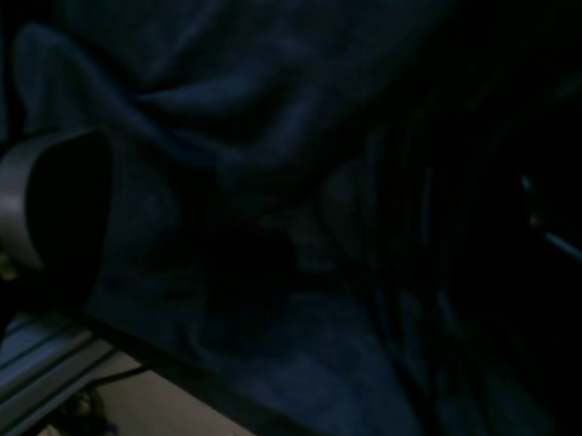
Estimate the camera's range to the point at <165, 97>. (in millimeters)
Roughly 129 mm from the viewpoint.
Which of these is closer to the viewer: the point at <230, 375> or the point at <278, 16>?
The point at <278, 16> is closer.
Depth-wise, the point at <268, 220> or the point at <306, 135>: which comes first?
The nearer one is the point at <306, 135>.
